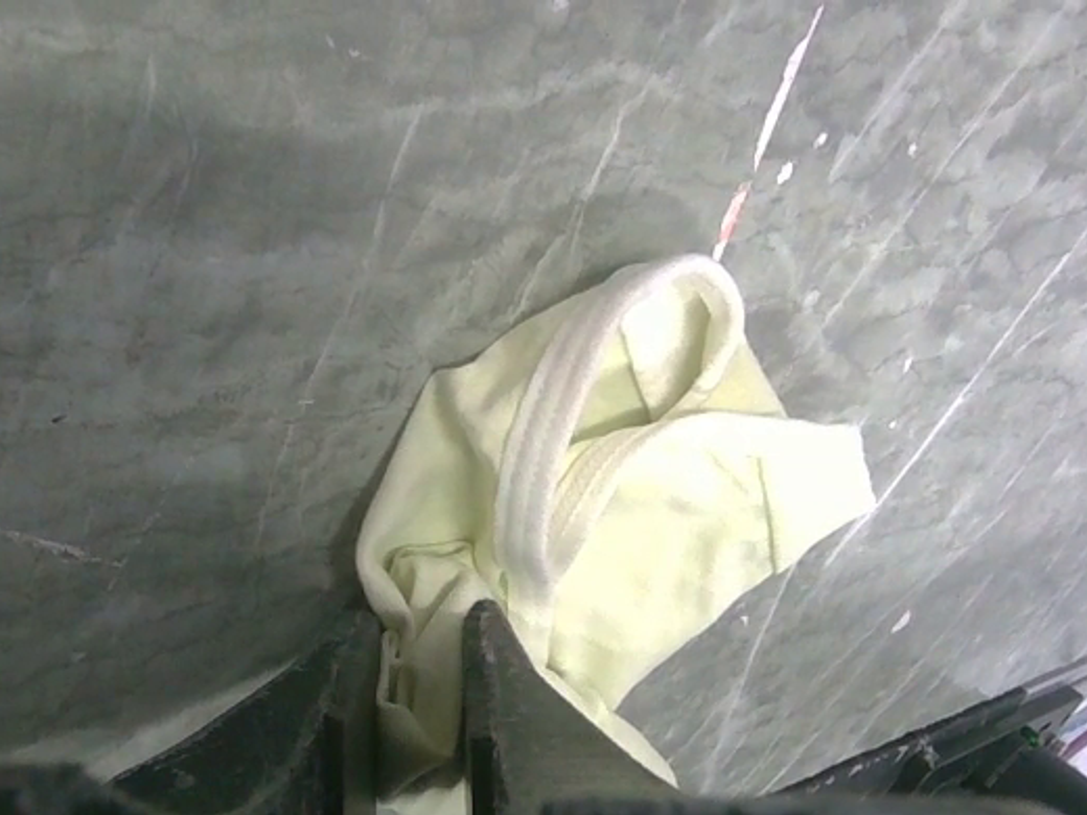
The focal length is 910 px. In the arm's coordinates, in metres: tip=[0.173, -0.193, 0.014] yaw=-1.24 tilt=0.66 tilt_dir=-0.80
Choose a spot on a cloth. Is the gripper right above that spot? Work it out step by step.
Cloth: pixel (626, 479)
Spot straight below the gripper: (402, 587)
Offset right in the picture ≈ 0.040 m
Offset up in the picture ≈ 0.014 m
Picture right, in the arm's axes = (cos(yaw), sin(yaw)) = (cos(-1.24), sin(-1.24)) = (0.325, -0.946)
Picture up, in the arm's axes = (-sin(yaw), cos(yaw)) = (0.946, 0.325)
Move = offset right × picture right + offset up × picture up = 0.040 × (0.325, -0.946) + 0.014 × (0.946, 0.325) = (0.026, -0.033) m
Goal = tip + move = (0.173, -0.193) + (0.026, -0.033) = (0.199, -0.226) m
Distance to move = √(0.026² + (-0.033)²) = 0.042 m
Lined up (within 0.02 m)? 0.042 ≥ 0.02, so no
